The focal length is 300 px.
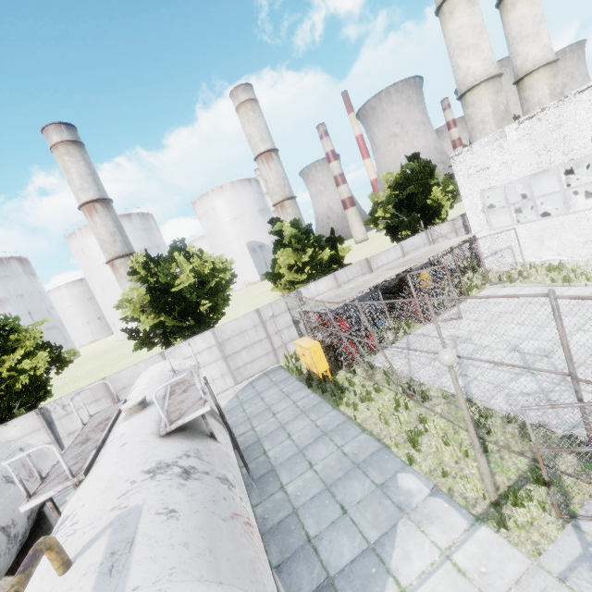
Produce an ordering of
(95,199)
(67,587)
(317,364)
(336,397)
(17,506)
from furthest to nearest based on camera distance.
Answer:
(95,199)
(317,364)
(336,397)
(17,506)
(67,587)

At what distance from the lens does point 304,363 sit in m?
14.2

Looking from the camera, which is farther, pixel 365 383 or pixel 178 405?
pixel 365 383

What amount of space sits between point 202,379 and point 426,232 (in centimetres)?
2091

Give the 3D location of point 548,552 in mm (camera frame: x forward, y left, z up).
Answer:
(4949, -4230, -4292)

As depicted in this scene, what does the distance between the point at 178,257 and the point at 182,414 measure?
49.1ft

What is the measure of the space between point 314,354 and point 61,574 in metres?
10.5

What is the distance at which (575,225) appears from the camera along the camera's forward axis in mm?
14695

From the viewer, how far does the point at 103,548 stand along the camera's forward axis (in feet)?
10.3

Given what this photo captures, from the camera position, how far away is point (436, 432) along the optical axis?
7844 millimetres

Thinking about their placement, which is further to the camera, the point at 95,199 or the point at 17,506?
the point at 95,199

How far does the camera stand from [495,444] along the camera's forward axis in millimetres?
7223

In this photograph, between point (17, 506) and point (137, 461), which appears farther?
point (17, 506)

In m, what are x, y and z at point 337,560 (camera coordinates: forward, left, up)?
(6.11, -0.85, -5.45)

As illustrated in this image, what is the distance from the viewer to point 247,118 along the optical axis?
208ft

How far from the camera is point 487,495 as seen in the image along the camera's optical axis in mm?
6102

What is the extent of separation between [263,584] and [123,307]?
703 inches

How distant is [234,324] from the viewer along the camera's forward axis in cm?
1761

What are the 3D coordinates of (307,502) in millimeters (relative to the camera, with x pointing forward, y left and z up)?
(7777, -304, -5432)

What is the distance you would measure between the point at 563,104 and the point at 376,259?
459 inches

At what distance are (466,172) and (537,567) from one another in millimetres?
19339

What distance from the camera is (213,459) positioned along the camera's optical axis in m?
5.25

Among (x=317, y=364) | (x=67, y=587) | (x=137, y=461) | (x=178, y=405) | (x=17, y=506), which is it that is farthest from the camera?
(x=317, y=364)
